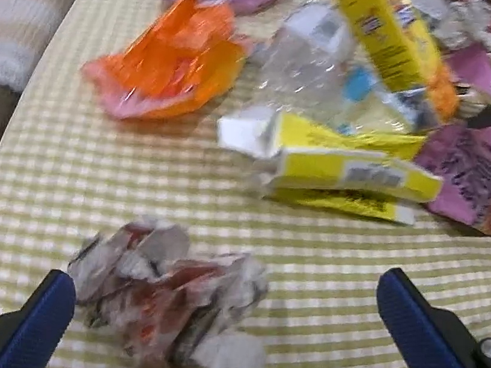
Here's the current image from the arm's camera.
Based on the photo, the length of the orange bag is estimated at 105 millimeters.
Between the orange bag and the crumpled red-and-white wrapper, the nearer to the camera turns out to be the crumpled red-and-white wrapper.
